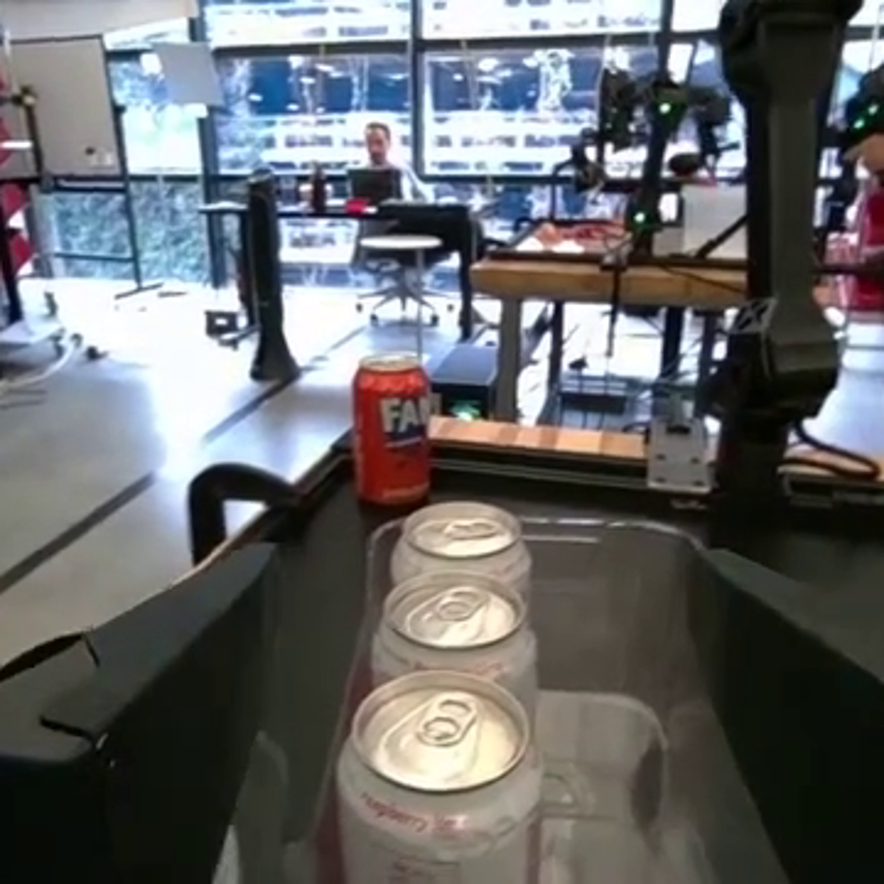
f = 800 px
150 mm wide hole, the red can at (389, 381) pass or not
Yes.
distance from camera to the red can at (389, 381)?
Around 657 mm.
